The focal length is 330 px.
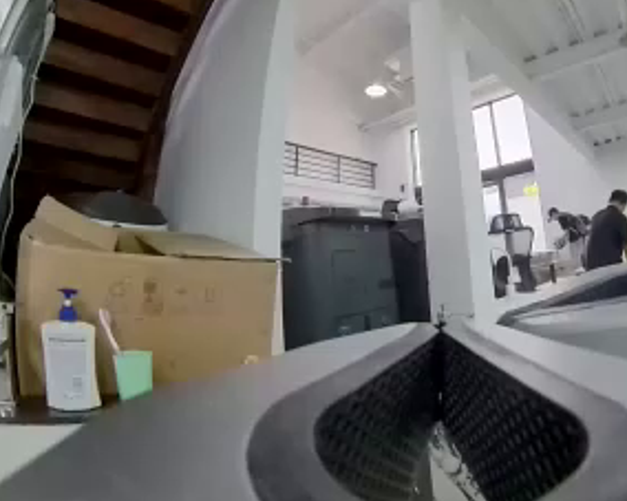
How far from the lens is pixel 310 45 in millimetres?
2731

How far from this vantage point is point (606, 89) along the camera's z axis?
8.507ft

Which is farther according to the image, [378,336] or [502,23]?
[502,23]

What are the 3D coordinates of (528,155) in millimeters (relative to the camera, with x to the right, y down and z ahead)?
(2766, -1147, 3598)

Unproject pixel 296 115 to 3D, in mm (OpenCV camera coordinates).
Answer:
(-231, -1398, 3445)

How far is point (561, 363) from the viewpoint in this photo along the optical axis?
0.229 ft

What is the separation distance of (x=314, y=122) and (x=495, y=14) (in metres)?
2.218

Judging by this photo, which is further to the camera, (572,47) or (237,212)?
(572,47)

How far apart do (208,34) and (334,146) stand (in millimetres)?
1961

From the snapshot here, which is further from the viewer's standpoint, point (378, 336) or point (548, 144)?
point (548, 144)

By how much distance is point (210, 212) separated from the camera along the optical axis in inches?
58.54

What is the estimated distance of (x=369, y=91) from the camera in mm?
3210

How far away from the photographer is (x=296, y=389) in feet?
0.275

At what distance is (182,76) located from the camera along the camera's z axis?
8.371 ft

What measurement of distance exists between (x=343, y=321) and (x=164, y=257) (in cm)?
85.0

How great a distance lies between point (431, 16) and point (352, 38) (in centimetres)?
123.0

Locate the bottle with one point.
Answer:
(71, 360)

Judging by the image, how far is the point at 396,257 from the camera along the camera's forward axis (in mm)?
1795
